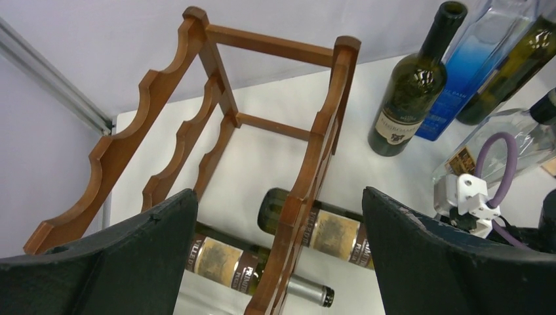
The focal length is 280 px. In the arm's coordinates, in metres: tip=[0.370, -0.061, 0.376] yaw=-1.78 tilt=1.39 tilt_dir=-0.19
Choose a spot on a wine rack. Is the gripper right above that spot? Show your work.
Wine rack: at (58, 230)
Spot straight below the gripper: (292, 246)
Offset right in the image ~ -0.216 m
Offset up in the image ~ 0.013 m
Image right, in the arm's axes = (cos(yaw), sin(yaw)) = (cos(-1.78), sin(-1.78)) = (-0.208, -0.978)
Image up, in the arm's axes = (-sin(yaw), cos(yaw)) = (0.978, -0.208)
Move = offset right * image right + offset up * image up = -0.216 * (-0.208, -0.978) + 0.013 * (0.978, -0.208) = (0.058, 0.209) m
New position = tip + move = (0.370, -0.061) + (0.058, 0.209) = (0.428, 0.148) m
Distance to move = sqrt(0.058**2 + 0.209**2) = 0.217 m
Lined up (within 0.02 m)? 0.217 >= 0.02, so no
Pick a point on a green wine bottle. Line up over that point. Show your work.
Green wine bottle: at (228, 260)
Spot straight below the gripper: (292, 246)
Offset right in the image ~ -0.101 m
Offset up in the image ~ 0.012 m (measured parallel to the ground, though from here the point appears below the landing spot)
Image right, in the arm's axes = (cos(yaw), sin(yaw)) = (cos(-1.78), sin(-1.78)) = (-0.208, -0.978)
Image up, in the arm's axes = (-sin(yaw), cos(yaw)) = (0.978, -0.208)
Move = offset right * image right + offset up * image up = -0.101 * (-0.208, -0.978) + 0.012 * (0.978, -0.208) = (0.033, 0.096) m
New position = tip + move = (0.370, -0.061) + (0.033, 0.096) = (0.403, 0.035) m
Distance to move = sqrt(0.033**2 + 0.096**2) = 0.102 m
Lined up before the move (within 0.02 m)? 0.102 >= 0.02, so no
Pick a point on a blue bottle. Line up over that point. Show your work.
Blue bottle: at (504, 18)
Spot straight below the gripper: (292, 246)
Offset right in the image ~ 0.255 m
Offset up in the image ~ 0.244 m
Image right, in the arm's axes = (cos(yaw), sin(yaw)) = (cos(-1.78), sin(-1.78)) = (-0.208, -0.978)
Image up, in the arm's axes = (-sin(yaw), cos(yaw)) = (0.978, -0.208)
Move = offset right * image right + offset up * image up = 0.255 * (-0.208, -0.978) + 0.244 * (0.978, -0.208) = (0.186, -0.300) m
New position = tip + move = (0.370, -0.061) + (0.186, -0.300) = (0.556, -0.361) m
Distance to move = sqrt(0.186**2 + (-0.300)**2) = 0.353 m
Lined up before the move (within 0.02 m)? 0.353 >= 0.02, so no
